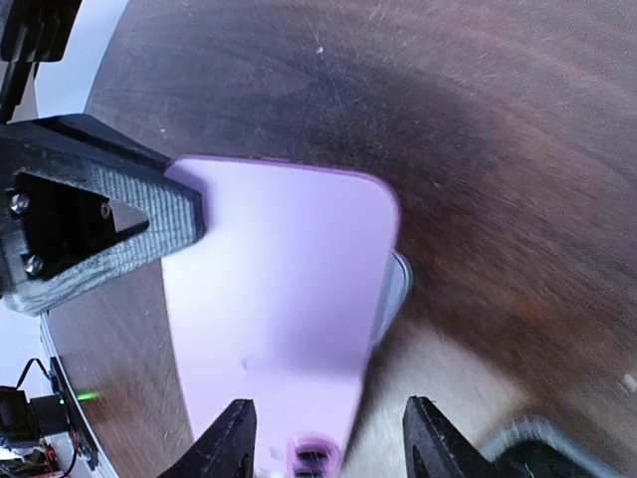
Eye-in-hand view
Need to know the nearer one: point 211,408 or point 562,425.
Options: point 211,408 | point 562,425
point 562,425
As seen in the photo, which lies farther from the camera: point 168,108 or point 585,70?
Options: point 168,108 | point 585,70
point 168,108
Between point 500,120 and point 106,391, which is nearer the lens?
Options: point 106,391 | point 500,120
point 500,120
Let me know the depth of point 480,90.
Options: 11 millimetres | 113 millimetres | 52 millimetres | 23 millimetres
113 millimetres
